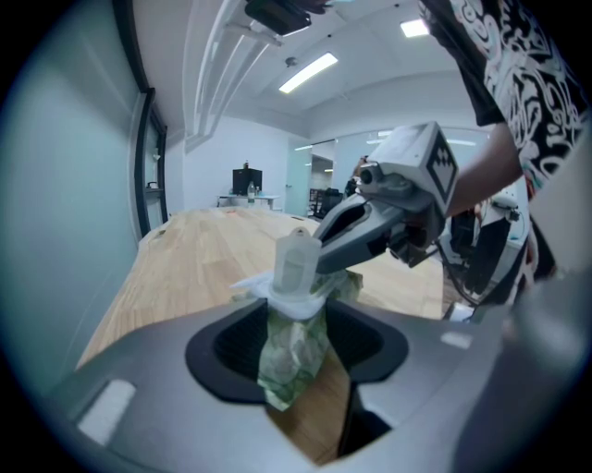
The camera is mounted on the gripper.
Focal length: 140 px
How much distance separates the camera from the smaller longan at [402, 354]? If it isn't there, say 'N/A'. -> N/A
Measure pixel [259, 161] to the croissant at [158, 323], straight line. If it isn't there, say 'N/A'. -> N/A
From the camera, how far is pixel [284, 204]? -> 388 cm.
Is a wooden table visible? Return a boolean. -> True
